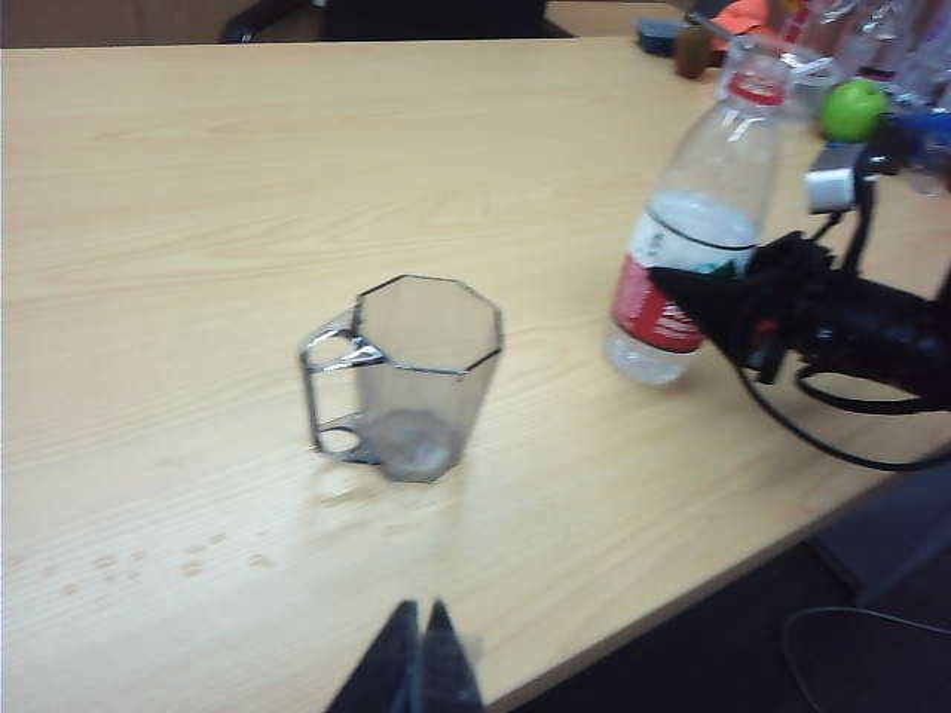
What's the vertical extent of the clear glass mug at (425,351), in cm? It stands 10.2 cm high.
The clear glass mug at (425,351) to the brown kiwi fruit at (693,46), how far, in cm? Looks like 84.7 cm.
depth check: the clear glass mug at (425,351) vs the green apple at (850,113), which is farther The green apple, it's more distant.
